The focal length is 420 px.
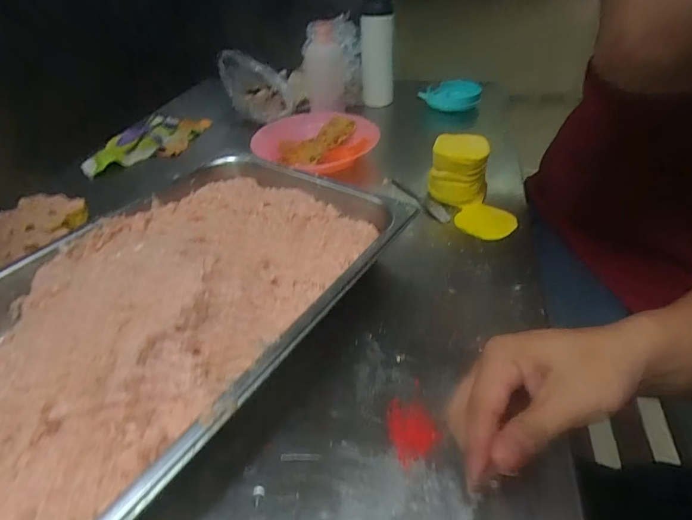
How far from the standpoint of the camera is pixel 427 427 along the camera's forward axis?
0.355 metres

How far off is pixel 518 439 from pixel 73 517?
0.902ft

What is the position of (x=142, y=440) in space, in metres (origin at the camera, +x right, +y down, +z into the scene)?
(-0.150, 0.133, 0.311)

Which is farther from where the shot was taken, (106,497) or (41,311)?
(41,311)

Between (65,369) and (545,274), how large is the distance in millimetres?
607

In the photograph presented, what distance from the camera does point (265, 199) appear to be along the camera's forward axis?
0.559m

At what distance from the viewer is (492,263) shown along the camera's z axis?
514 mm

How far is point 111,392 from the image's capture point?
1.088 feet

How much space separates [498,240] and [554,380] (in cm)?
33.2

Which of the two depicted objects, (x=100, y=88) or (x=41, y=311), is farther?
(x=100, y=88)

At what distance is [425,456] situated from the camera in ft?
1.111

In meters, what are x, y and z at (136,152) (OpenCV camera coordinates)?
(-0.377, -0.194, 0.761)

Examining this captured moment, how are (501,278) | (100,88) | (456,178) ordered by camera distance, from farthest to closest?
(100,88) > (456,178) > (501,278)

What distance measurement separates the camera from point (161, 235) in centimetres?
49.5

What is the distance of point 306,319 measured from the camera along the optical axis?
1.195 feet

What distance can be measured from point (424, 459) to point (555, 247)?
0.424 meters

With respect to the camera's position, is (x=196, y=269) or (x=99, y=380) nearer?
(x=99, y=380)

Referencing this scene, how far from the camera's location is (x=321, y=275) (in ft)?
1.474

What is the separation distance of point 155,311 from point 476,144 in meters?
0.453

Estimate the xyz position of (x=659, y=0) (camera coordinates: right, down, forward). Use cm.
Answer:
(41.7, -34.4, 56.1)

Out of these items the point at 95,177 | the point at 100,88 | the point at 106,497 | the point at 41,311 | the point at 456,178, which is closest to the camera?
the point at 106,497

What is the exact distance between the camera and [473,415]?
241 millimetres

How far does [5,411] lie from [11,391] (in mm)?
15
